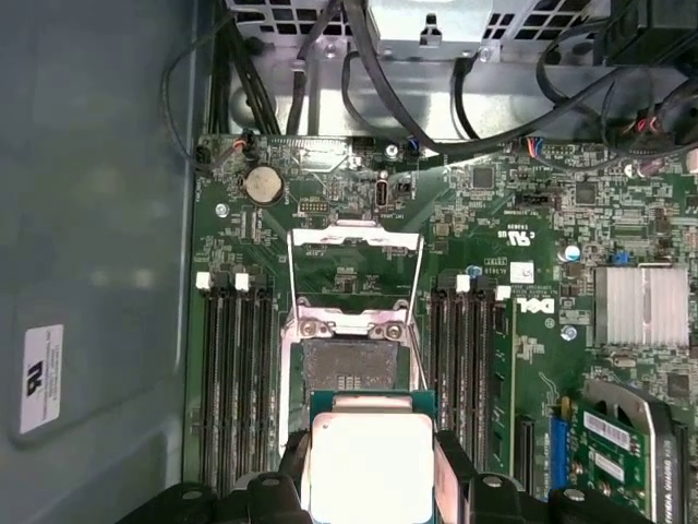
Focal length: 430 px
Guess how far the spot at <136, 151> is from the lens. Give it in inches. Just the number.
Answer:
7.2
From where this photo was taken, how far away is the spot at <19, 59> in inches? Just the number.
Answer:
4.6
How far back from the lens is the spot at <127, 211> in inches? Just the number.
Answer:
7.0
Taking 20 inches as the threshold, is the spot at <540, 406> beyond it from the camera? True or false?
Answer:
false
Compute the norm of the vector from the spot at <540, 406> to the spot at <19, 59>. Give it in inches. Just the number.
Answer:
10.5
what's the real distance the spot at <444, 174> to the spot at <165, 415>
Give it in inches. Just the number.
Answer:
7.8
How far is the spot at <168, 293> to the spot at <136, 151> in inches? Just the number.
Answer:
2.9
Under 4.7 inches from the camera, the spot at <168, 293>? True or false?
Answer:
false
